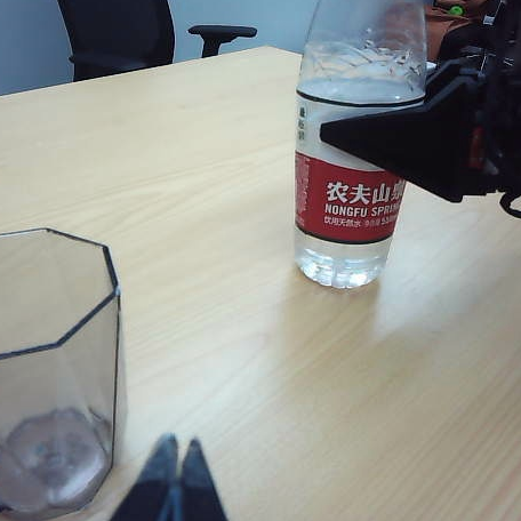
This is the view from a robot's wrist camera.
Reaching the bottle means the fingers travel 7.6 centimeters to the right, 3.1 centimeters up and 22.1 centimeters forward.
